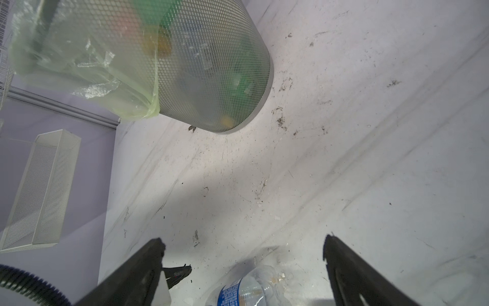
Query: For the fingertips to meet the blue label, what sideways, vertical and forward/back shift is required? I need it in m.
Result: Left by 0.022m / down by 0.185m / forward by 0.063m
